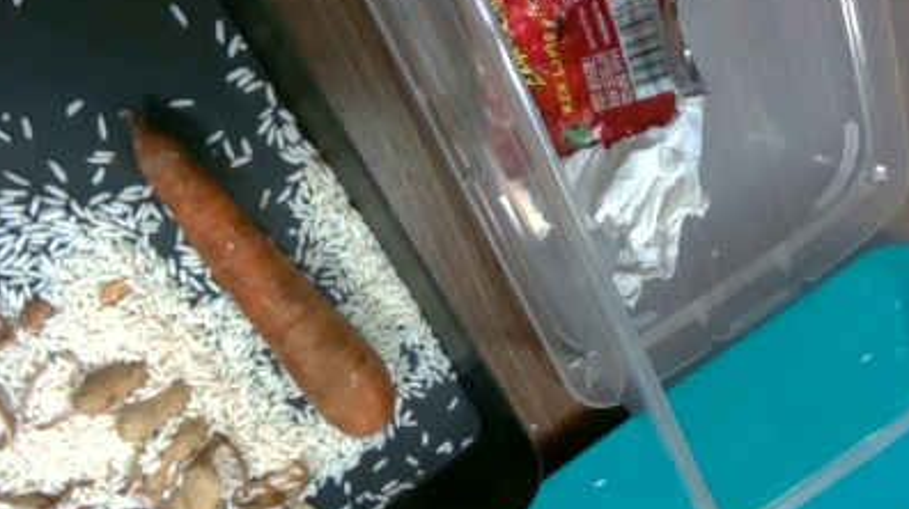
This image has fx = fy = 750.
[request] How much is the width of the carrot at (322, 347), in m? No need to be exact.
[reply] 0.02 m
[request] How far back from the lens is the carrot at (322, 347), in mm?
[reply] 244 mm
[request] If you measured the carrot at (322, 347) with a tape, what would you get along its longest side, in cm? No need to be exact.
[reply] 13 cm
